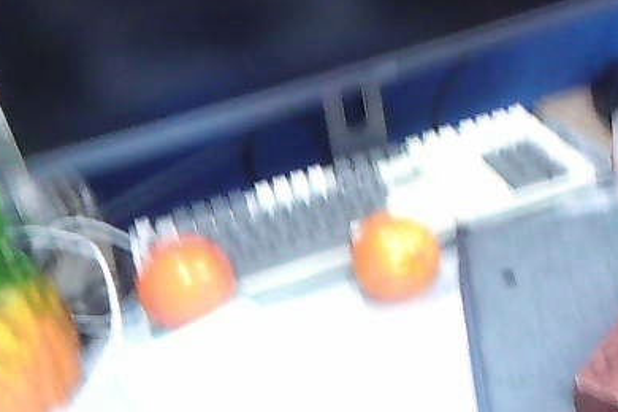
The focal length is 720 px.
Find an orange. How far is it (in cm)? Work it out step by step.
Pixel: (395, 252)
Edge pixels: (352, 255), (439, 255)
Apparent size = 439 - 352 = 87 px
Physical size ≈ 7.2 cm
Distance = focal length × physical size / apparent size = 720 × 7.2 / 87 = 59.6 cm
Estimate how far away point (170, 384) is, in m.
0.509
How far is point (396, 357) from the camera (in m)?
0.552
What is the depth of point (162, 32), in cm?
56.0
